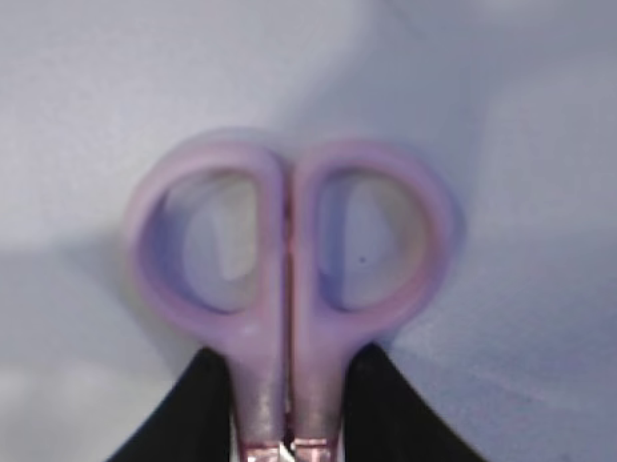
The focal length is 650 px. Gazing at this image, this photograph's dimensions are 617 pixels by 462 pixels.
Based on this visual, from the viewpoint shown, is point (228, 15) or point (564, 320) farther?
point (564, 320)

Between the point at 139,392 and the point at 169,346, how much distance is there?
12 mm

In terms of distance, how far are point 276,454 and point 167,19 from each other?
0.08 metres

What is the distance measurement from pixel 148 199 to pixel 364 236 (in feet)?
0.12

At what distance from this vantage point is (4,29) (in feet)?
0.33

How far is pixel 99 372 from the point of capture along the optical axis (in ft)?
0.40

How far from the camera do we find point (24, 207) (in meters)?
0.11

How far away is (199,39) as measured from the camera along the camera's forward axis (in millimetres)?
101

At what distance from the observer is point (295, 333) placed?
114mm

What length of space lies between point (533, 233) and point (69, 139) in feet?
0.26

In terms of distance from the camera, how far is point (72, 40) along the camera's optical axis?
0.330 ft

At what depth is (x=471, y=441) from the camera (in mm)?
130

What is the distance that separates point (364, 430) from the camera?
0.10 meters

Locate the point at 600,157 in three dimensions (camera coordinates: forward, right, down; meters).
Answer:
(0.112, 0.049, -0.012)

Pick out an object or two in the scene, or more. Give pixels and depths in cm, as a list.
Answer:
- pink plastic scissors [288, 321]: 11.5 cm

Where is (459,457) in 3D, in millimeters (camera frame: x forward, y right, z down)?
(82, 19, 28)
